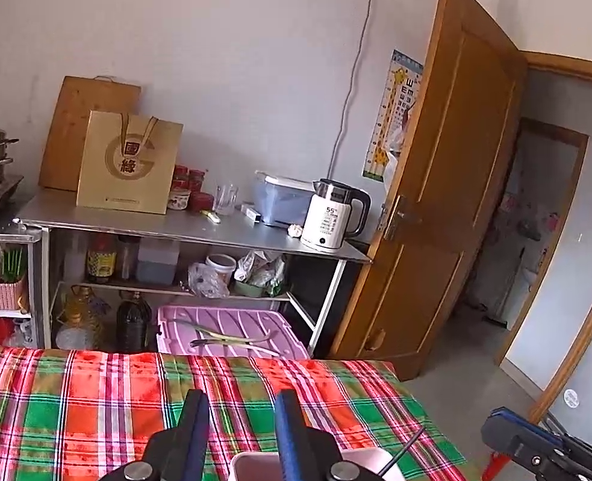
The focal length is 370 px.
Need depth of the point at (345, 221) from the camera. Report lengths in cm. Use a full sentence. The point at (345, 221) sits 129.3 centimeters from the camera.
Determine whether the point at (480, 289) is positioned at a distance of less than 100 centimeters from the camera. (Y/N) N.
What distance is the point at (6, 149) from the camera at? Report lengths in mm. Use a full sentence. The camera sees the point at (6, 149) at a depth of 1080 millimeters.
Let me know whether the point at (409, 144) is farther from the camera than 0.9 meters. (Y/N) Y.
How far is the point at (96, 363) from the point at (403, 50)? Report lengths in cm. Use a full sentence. The point at (403, 50) lies at a distance from the point at (96, 363) of about 186.9 centimeters.
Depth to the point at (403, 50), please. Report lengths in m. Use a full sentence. Seen from the camera, the point at (403, 50) lies at a depth of 1.658 meters.
